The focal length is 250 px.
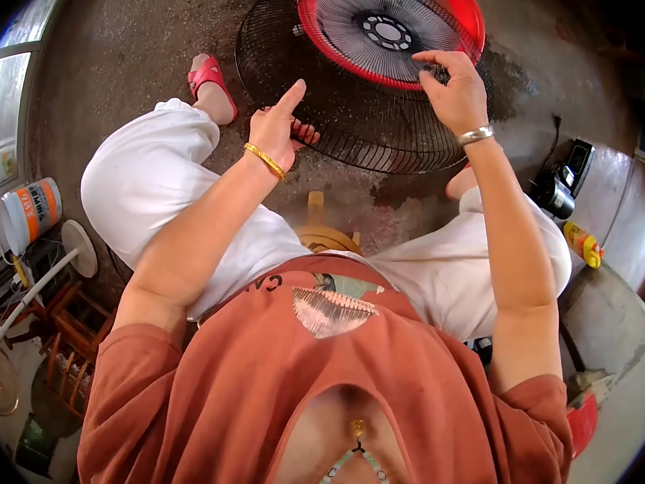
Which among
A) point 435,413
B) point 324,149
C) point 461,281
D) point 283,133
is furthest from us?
point 324,149

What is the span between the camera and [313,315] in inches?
8.55

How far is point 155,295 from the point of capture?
0.747ft

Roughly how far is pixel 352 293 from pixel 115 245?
12.63 inches

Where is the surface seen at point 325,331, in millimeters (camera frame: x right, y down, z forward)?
(3, 81, 216)

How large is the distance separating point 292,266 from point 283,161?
0.15 metres

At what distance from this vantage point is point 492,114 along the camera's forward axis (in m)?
0.57

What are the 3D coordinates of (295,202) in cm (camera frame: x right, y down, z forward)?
(-7.8, -11.5, 71.3)

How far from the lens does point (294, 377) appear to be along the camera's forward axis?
0.551ft

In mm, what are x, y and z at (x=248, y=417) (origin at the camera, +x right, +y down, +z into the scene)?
(-50, 118, 131)

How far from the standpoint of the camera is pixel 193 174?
306 mm

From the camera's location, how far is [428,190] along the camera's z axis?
0.67m

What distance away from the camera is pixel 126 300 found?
204mm

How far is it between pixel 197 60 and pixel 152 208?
0.49 m

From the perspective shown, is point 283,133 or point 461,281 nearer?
point 283,133

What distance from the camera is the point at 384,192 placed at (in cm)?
69.0

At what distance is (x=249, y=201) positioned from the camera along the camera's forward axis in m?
0.27

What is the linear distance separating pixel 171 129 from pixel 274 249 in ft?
0.83

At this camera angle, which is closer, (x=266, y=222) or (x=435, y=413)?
(x=435, y=413)

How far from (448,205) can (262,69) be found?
662 millimetres

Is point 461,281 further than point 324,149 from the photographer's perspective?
No

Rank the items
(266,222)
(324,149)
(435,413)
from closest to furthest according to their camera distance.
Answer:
(435,413) < (266,222) < (324,149)

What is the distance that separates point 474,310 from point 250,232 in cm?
35.4
